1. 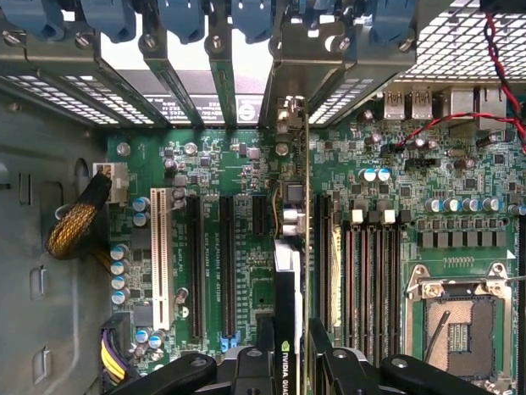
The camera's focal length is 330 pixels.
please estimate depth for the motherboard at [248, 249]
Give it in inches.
8.5
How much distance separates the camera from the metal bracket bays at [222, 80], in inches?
5.0
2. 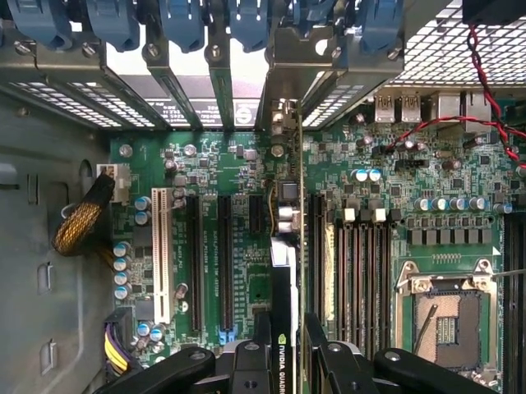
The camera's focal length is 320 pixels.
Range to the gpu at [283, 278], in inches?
5.9
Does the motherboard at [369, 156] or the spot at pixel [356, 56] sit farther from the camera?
motherboard at [369, 156]
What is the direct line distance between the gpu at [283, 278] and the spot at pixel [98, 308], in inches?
5.0
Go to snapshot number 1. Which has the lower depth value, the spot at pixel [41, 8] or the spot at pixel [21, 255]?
spot at pixel [41, 8]
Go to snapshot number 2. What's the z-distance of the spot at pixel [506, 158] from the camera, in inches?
9.1
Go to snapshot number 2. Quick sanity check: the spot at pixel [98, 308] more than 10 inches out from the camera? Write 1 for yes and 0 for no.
0
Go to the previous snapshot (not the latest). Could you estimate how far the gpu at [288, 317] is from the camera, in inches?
5.8
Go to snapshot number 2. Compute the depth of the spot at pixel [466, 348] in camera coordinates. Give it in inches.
9.1
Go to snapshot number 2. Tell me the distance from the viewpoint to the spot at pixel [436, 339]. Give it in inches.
9.0
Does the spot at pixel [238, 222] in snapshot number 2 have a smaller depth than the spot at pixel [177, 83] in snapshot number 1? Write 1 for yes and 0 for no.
0
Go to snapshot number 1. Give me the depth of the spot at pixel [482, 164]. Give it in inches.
8.9
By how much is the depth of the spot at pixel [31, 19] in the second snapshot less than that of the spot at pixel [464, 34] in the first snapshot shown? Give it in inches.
1.7
